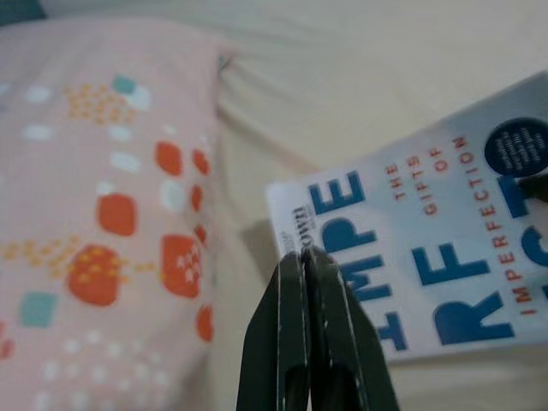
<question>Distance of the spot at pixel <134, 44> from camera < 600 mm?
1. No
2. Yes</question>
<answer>2</answer>
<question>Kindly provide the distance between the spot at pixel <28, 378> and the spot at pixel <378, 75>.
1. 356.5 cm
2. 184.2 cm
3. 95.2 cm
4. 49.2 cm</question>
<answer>4</answer>
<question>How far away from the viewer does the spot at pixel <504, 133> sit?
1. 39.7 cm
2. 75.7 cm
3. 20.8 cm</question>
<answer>3</answer>
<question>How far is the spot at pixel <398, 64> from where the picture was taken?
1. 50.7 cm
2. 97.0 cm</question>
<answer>1</answer>
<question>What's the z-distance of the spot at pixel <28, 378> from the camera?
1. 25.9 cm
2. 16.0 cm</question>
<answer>2</answer>
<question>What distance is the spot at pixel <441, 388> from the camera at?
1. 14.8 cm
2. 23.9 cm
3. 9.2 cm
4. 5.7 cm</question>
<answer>2</answer>
